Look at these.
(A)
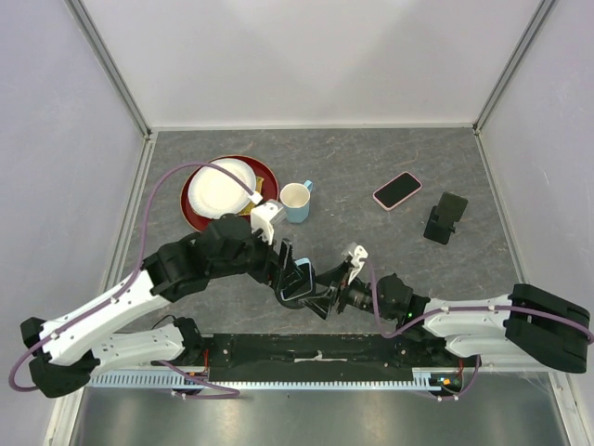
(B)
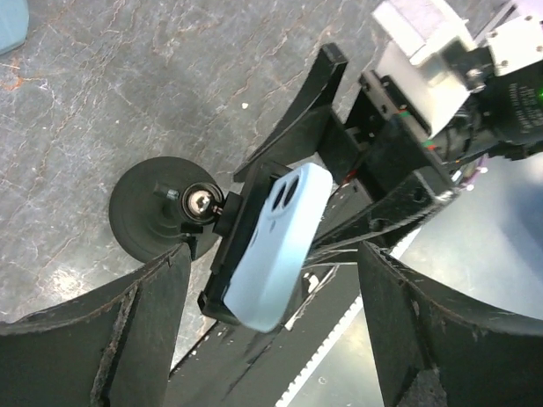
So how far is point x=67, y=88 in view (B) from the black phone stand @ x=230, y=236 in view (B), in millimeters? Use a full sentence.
The distance from point x=67, y=88 in view (B) to the black phone stand @ x=230, y=236 in view (B) is 253 millimeters.
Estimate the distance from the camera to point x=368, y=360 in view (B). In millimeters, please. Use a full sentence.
The depth of point x=368, y=360 in view (B) is 433 millimeters.
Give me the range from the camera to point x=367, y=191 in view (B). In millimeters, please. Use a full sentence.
Point x=367, y=191 in view (B) lies at roughly 267 millimeters from the camera.
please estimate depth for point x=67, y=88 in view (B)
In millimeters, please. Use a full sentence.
The image puts point x=67, y=88 in view (B) at a depth of 330 millimeters.
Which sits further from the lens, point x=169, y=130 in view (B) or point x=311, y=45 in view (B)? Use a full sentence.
Out of point x=311, y=45 in view (B) and point x=169, y=130 in view (B), the one further from the camera is point x=311, y=45 in view (B).
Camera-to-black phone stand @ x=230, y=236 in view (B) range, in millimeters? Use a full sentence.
The camera's distance to the black phone stand @ x=230, y=236 in view (B) comes out to 197 millimeters.
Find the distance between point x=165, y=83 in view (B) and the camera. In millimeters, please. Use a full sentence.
The distance between the lens and point x=165, y=83 in view (B) is 364 millimeters.
